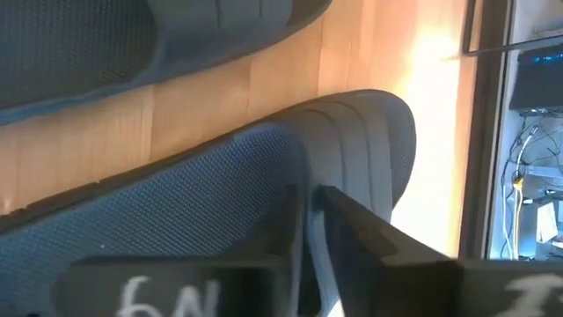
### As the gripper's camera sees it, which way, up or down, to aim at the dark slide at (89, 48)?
Up, in the image.

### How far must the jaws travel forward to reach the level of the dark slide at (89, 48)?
Estimated 0.5cm.

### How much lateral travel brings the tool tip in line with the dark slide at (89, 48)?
Around 7.4cm to the left.

